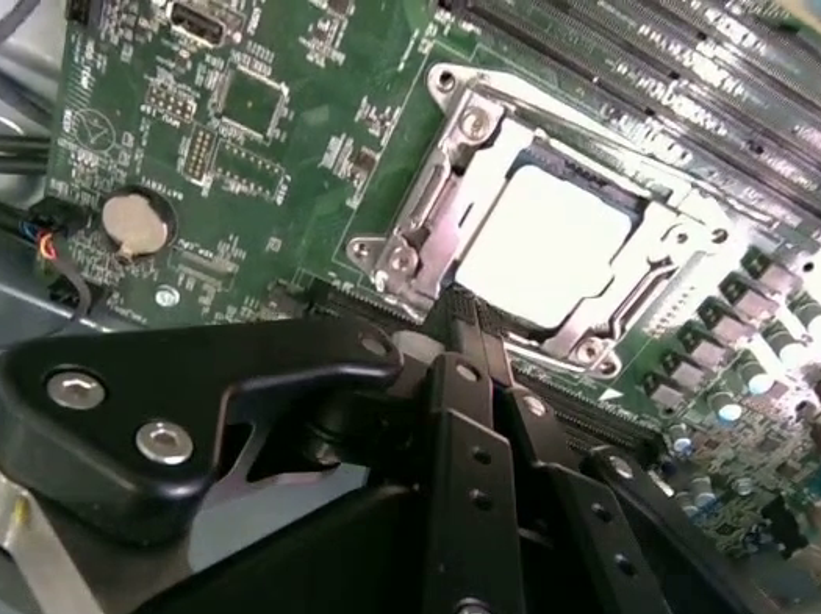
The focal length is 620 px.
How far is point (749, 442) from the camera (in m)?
0.233
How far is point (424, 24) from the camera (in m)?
0.159
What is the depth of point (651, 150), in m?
0.172
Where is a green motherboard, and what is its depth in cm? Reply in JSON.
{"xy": [277, 141], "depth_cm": 17.8}
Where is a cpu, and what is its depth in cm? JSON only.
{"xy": [544, 244], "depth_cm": 18.3}
